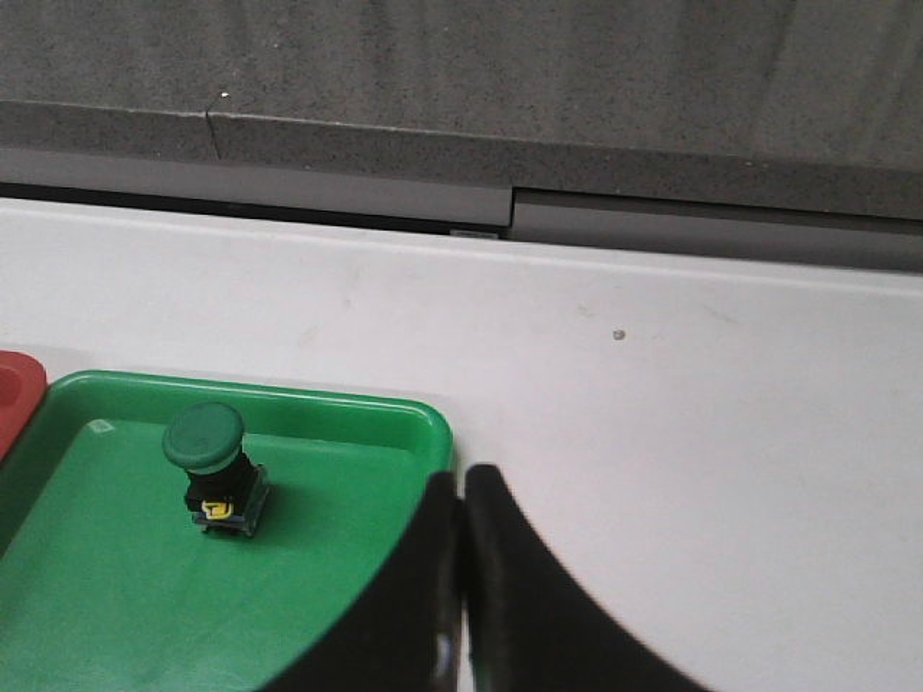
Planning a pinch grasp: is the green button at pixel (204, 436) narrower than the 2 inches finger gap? Yes
